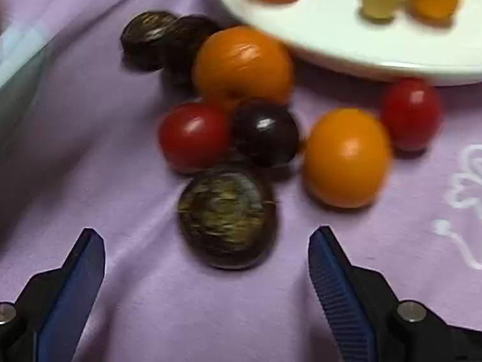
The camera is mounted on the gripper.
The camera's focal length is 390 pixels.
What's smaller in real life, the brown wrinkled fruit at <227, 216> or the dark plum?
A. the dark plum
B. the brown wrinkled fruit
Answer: A
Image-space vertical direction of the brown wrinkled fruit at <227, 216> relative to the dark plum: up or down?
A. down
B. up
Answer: A
